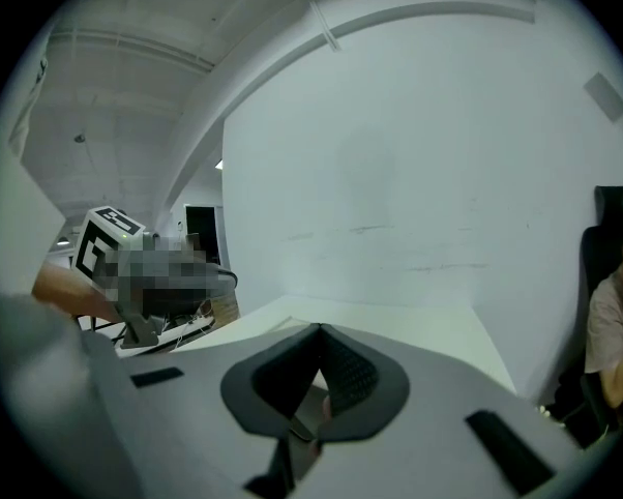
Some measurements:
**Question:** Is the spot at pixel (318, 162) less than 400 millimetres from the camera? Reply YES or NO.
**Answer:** NO.

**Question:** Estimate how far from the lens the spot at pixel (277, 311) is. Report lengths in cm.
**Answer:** 61.6 centimetres.

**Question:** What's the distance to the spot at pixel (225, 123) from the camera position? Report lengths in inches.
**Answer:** 41.1 inches.

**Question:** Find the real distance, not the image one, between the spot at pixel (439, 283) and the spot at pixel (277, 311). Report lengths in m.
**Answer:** 0.607 metres.

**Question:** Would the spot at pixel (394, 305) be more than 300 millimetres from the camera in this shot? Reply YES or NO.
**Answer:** YES.

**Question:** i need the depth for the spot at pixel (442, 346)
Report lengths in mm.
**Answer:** 263 millimetres.

